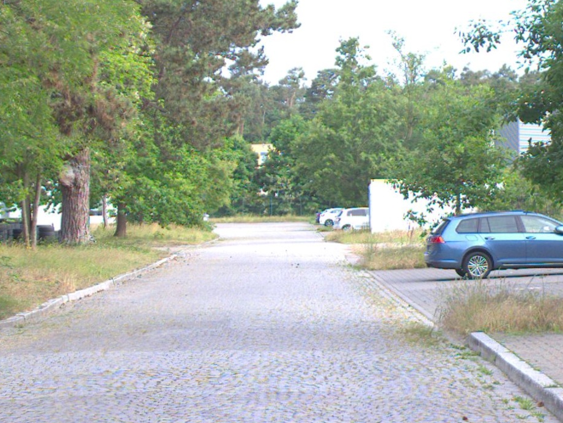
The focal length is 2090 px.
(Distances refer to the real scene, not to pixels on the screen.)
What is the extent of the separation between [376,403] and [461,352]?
6336 millimetres

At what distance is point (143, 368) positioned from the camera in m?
20.1

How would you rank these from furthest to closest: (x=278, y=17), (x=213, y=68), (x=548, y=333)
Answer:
(x=278, y=17)
(x=213, y=68)
(x=548, y=333)

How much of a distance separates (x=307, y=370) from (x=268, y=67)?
52249mm

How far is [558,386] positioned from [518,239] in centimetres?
2949

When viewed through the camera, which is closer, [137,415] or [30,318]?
[137,415]

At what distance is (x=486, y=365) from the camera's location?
69.5ft

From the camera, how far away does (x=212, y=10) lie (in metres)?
61.6

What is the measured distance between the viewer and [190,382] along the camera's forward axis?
18610 mm

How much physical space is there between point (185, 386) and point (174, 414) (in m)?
2.38

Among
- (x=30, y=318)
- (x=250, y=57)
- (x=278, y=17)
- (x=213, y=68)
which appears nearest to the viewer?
(x=30, y=318)

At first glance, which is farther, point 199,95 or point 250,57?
point 250,57

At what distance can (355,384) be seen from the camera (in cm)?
1867

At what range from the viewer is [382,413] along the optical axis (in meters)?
16.0

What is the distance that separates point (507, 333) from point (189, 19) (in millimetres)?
41265

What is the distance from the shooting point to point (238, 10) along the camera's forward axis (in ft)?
203

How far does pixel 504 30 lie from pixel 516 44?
261mm

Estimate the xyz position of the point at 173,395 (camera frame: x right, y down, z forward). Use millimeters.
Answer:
(-893, 1513, 17371)

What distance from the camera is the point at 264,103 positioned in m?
75.1

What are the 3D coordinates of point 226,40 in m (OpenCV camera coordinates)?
(-1.62, -5.06, 62.36)

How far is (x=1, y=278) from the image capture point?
37053mm

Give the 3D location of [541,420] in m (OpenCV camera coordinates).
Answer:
(1.98, 1.57, 15.88)
